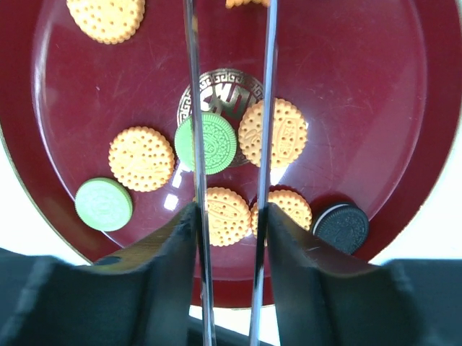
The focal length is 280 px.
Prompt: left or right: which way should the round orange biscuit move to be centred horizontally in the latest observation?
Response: right

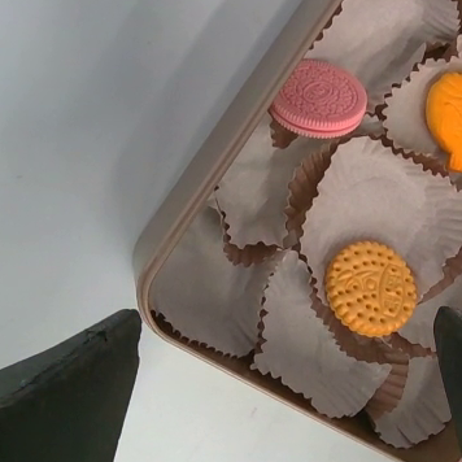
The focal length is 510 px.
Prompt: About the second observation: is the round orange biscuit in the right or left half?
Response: right

